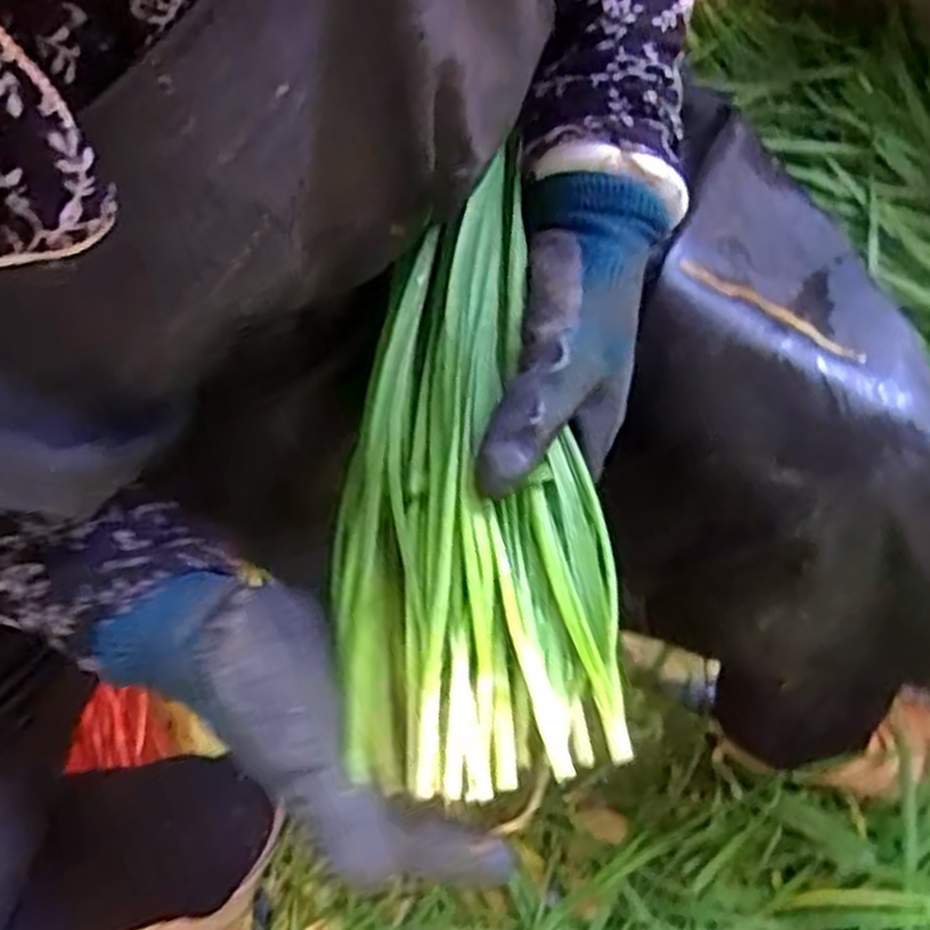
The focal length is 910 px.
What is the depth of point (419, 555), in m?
0.364
